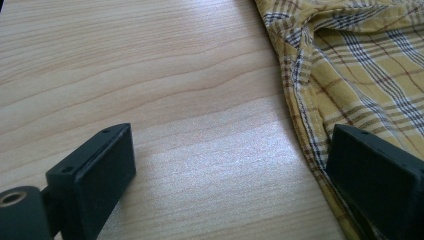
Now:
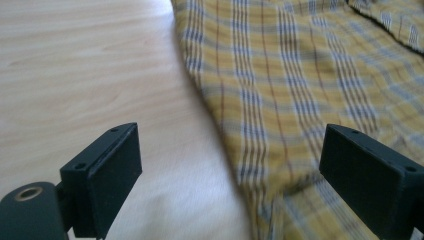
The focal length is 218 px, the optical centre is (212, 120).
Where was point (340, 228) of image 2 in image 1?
[375, 78]
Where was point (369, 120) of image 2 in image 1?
out of view
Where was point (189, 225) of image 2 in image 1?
[219, 63]
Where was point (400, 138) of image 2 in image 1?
out of view
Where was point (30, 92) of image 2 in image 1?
out of view
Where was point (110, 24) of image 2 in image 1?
out of view
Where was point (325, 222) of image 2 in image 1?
[359, 72]
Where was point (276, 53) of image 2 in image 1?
out of view
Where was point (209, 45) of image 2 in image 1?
out of view
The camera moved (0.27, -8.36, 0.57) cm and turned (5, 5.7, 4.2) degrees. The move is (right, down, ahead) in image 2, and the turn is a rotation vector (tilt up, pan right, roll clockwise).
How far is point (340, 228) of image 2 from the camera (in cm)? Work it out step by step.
Match in image 1: (375, 78)
Lens distortion: small
Corrected for the turn = (375, 78) rotated by (-5, -5.7, -4.2) degrees = (339, 89)
Parallax in y = 89 - 228 = -139 px
Pixels from centre = 89 - 120 = -31 px
Depth = (focal length * move down - pixels from centre * move ahead) / parallax = (218 * (-8.36) - (-31) * 0.57) / (-139) = (-1822.48 - (-17.67)) / (-139) = -1804.81 / (-139) = 13.0 cm
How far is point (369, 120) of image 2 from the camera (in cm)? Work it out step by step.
Match in image 1: out of view, so can't triangulate
Depth: about 17.0 cm
